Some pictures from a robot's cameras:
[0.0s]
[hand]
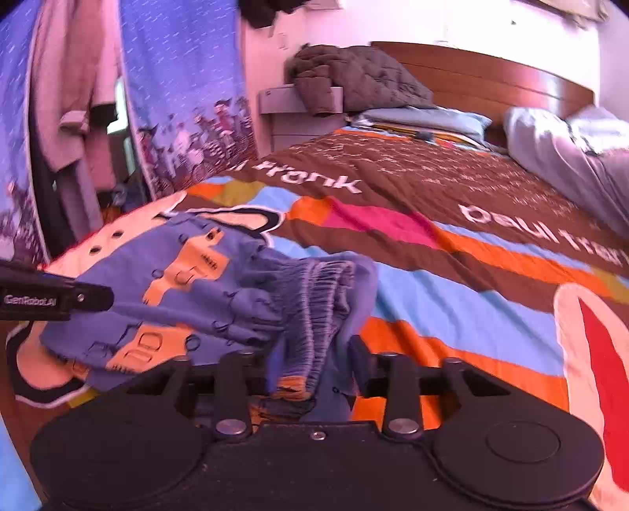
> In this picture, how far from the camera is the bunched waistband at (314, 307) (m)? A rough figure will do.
0.15 m.
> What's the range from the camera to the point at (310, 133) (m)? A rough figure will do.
1.34 m.
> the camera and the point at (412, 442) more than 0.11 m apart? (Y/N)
N.
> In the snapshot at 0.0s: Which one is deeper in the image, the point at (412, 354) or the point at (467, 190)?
The point at (467, 190).
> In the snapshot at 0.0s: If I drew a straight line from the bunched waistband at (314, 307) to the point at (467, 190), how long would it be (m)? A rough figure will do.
0.51 m.
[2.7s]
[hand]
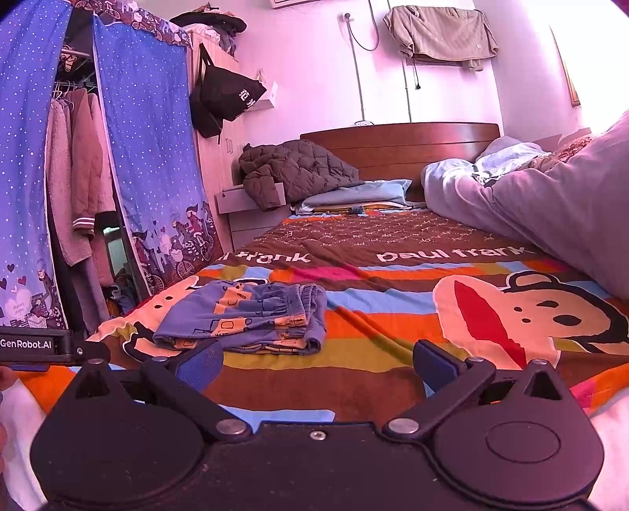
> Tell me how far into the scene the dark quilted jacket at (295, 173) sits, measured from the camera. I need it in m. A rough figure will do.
1.60 m.
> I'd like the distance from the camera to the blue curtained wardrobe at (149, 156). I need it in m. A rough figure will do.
1.02 m.
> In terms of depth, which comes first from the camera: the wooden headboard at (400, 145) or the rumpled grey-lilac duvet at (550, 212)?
The rumpled grey-lilac duvet.
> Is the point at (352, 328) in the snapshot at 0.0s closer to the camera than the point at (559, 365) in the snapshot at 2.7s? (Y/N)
Y.
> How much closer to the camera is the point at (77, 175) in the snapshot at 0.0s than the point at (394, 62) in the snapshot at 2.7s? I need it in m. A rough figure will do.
1.16 m.
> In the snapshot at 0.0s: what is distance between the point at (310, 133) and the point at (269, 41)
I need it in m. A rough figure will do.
0.59 m.
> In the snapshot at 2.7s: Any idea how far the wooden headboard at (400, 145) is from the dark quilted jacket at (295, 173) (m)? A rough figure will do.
0.80 m.
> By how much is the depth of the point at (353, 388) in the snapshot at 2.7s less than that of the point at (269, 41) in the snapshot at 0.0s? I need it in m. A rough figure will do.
0.94 m.
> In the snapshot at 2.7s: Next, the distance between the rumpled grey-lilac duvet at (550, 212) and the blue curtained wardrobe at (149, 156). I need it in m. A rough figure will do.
1.37 m.
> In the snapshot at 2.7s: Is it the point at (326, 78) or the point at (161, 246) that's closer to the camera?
The point at (161, 246).
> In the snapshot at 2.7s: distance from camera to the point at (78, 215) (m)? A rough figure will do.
0.68 m.
